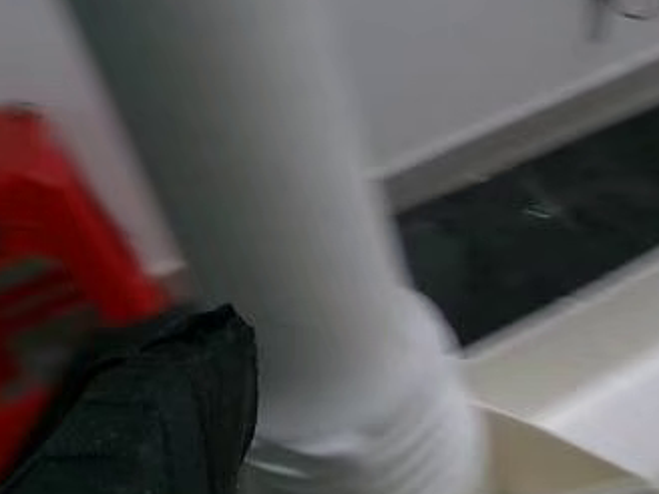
Which is at a greater distance from the camera, the spot at <248, 396> or the spot at <75, 454>? Answer in a sentence.
=> From the camera's viewpoint, the farther of the spot at <248, 396> and the spot at <75, 454> is the spot at <248, 396>.
The spot at <217, 446> — depth? Answer in a sentence.
=> The range from the camera to the spot at <217, 446> is 9 cm.
How far from the camera would you say the spot at <201, 438> is? Answer in a sentence.
=> The spot at <201, 438> lies at roughly 9 cm from the camera.
I want to know how far the spot at <157, 404> is from the camera. Answer in a sentence.
=> From where the picture was taken, the spot at <157, 404> is about 8 cm away.
